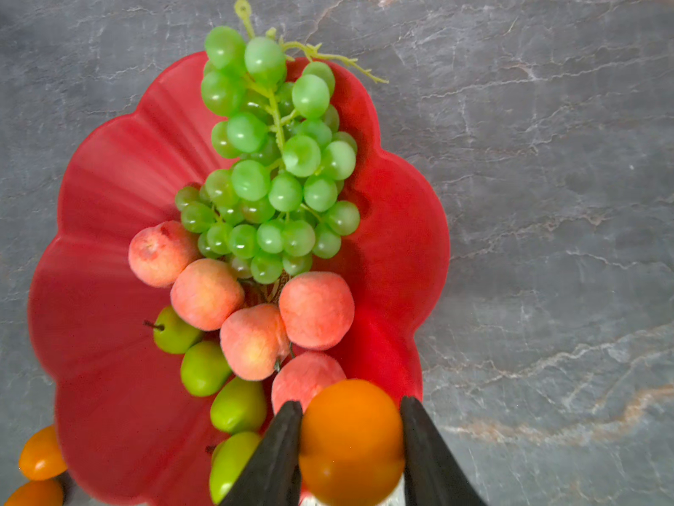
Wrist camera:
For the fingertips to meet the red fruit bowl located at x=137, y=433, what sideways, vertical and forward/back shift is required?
left 12.8 centimeters, down 7.8 centimeters, forward 4.3 centimeters

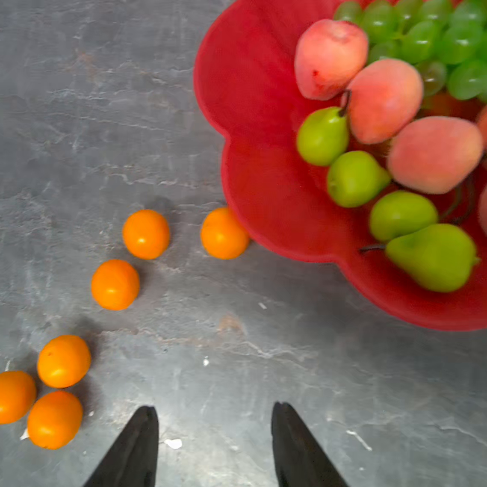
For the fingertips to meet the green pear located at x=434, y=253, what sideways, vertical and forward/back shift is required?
right 10.1 centimeters, up 2.9 centimeters, forward 5.7 centimeters

